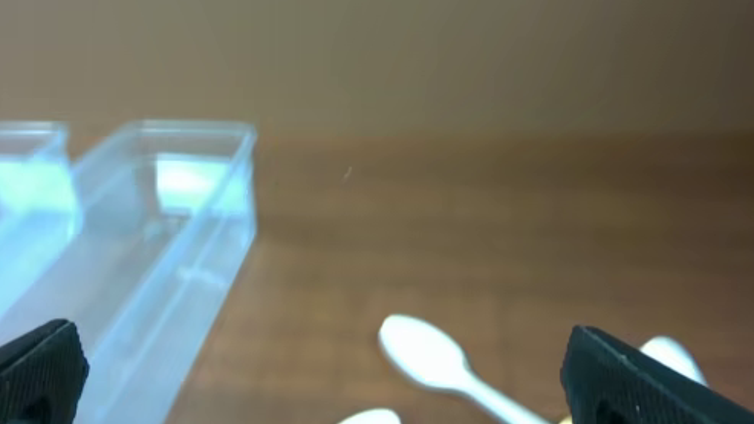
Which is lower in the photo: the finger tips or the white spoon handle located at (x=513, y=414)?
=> the white spoon handle located at (x=513, y=414)
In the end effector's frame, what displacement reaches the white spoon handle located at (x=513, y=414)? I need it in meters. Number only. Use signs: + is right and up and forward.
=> +0.111, -0.182, +0.132
